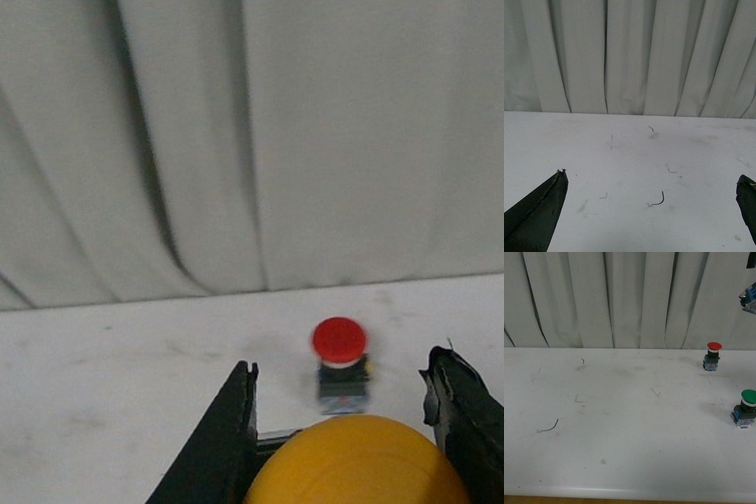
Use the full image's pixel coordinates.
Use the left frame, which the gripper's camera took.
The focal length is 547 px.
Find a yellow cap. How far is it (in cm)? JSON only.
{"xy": [358, 499], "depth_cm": 7.3}
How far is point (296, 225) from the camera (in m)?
0.427
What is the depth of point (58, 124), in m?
0.345
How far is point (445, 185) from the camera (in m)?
0.399
